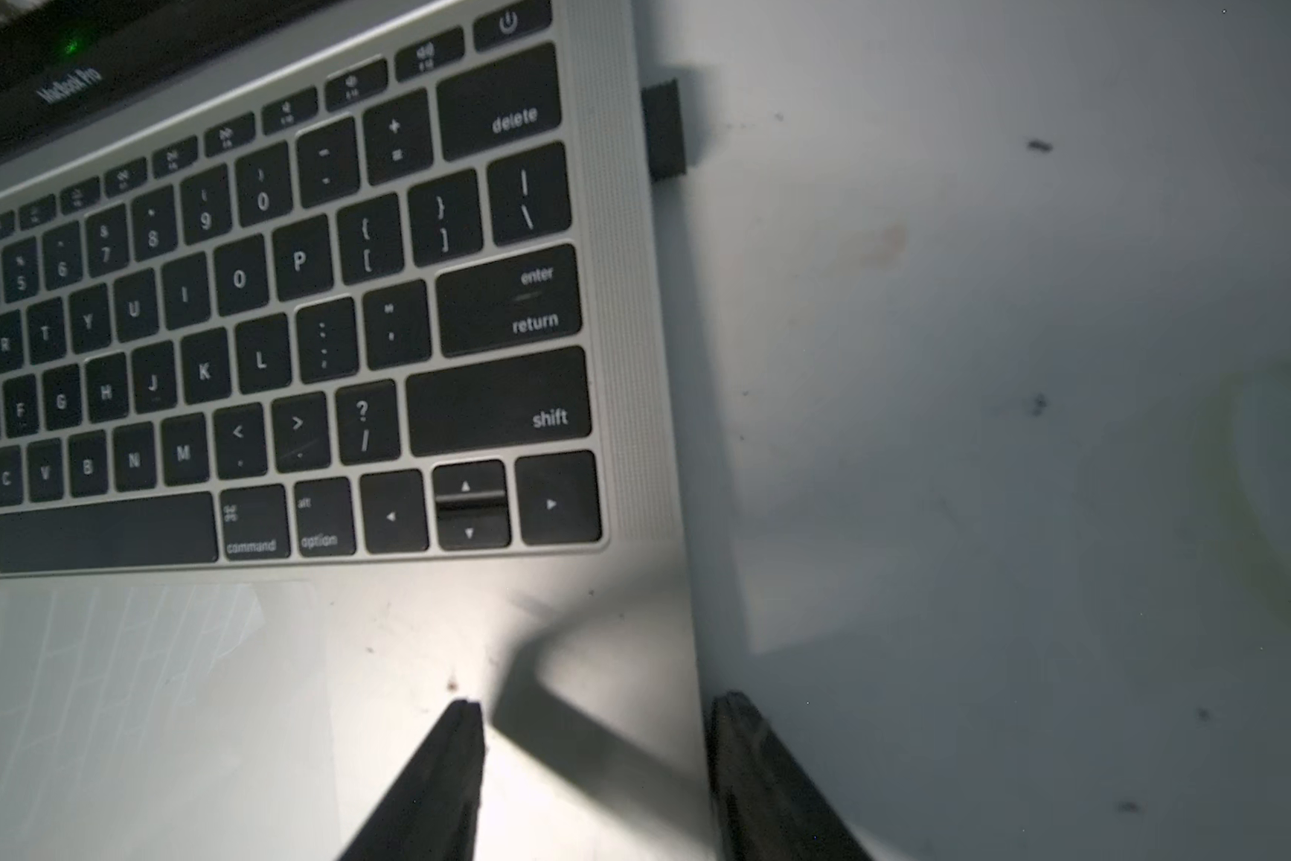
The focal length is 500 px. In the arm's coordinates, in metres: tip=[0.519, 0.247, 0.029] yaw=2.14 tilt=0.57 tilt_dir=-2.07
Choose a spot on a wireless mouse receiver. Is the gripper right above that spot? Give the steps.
Wireless mouse receiver: pixel (663, 130)
Going straight down, the gripper lands at: (587, 717)
Offset right in the picture ≈ 0.014 m
Offset up in the picture ≈ 0.102 m
Picture right, in the arm's axes = (cos(yaw), sin(yaw)) = (cos(2.14), sin(2.14)) = (-0.539, 0.842)
Picture up, in the arm's axes = (-sin(yaw), cos(yaw)) = (-0.842, -0.539)
Move = offset right × picture right + offset up × picture up = 0.014 × (-0.539, 0.842) + 0.102 × (-0.842, -0.539) = (-0.093, -0.043) m
New position = tip + move = (0.519, 0.247) + (-0.093, -0.043) = (0.426, 0.204) m
Distance to move = √((-0.093)² + (-0.043)²) = 0.102 m
Lined up (within 0.02 m)? 0.102 ≥ 0.02, so no
